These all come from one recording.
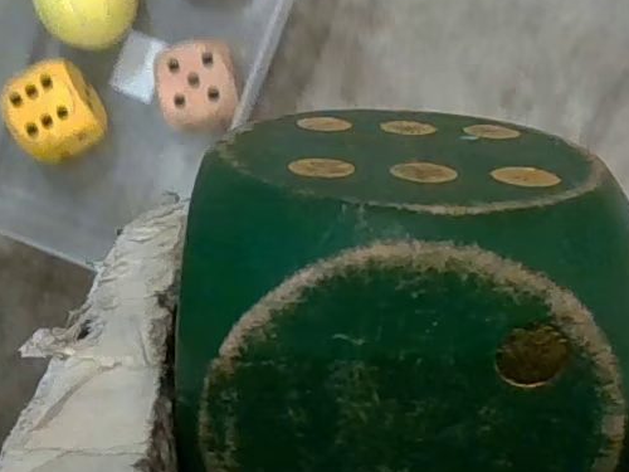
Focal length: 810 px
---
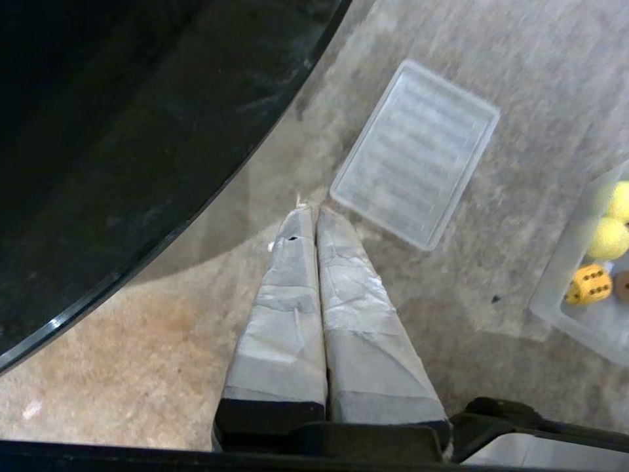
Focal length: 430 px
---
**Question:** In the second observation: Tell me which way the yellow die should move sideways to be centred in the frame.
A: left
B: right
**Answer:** A

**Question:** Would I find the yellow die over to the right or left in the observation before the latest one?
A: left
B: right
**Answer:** A

